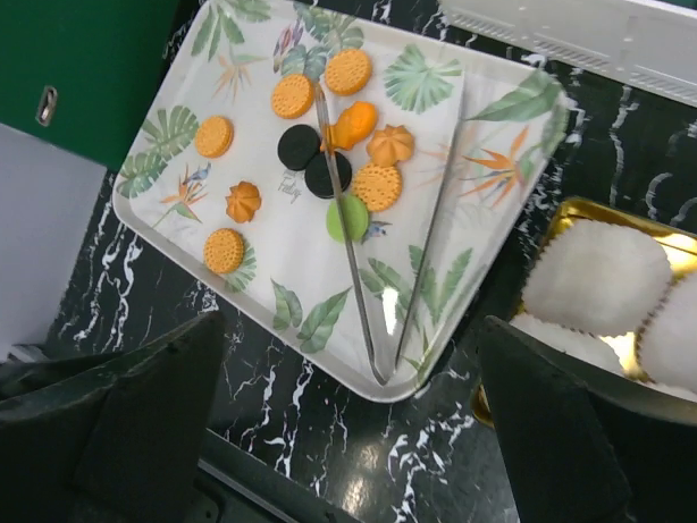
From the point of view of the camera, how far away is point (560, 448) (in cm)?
8.8

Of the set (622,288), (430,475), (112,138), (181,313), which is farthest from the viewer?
(112,138)

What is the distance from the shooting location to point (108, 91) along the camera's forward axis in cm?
51.6

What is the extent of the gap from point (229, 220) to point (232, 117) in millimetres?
121

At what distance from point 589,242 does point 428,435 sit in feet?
0.65

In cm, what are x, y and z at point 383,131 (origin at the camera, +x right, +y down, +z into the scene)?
(3.2, -12.0, 41.0)

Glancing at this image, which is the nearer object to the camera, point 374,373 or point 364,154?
point 374,373

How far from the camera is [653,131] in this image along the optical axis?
33.3 cm

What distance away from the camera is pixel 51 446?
0.07 metres

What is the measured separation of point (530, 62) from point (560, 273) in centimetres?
18.7

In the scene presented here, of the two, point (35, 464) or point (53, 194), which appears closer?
point (35, 464)

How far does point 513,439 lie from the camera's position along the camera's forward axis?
11.5 centimetres

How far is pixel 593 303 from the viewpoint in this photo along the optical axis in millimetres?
322

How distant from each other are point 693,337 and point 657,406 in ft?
0.94

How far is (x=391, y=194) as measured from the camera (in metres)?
0.39

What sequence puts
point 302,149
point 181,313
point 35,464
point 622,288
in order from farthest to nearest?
point 181,313 > point 302,149 > point 622,288 > point 35,464

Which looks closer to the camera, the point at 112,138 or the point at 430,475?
the point at 430,475

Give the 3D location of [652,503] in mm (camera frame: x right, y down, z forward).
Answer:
(44, 35, 62)

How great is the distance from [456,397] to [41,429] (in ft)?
1.10

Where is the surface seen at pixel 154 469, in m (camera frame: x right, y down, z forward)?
(-0.043, 0.047, 0.098)

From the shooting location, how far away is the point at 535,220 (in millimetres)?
357

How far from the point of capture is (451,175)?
0.39 m

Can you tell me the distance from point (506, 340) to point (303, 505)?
373 millimetres
